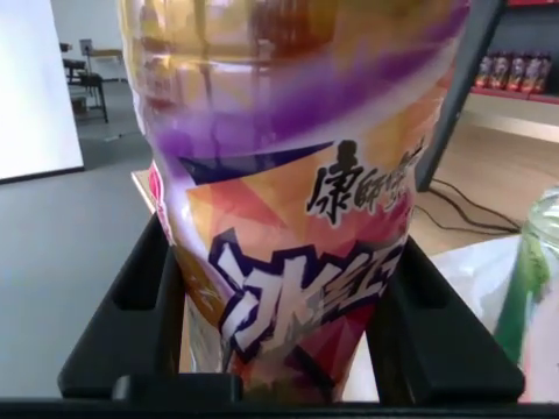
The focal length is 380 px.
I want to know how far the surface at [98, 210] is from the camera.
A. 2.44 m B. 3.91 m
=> A
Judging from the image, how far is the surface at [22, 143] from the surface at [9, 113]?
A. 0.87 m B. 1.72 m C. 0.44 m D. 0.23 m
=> D
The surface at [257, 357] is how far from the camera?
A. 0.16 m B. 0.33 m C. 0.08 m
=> C
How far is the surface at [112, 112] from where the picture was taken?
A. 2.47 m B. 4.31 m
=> B
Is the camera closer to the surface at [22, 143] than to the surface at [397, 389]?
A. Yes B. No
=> B
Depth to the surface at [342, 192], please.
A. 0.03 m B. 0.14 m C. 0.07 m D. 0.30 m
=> C
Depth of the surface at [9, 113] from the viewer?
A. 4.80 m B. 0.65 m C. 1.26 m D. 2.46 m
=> D
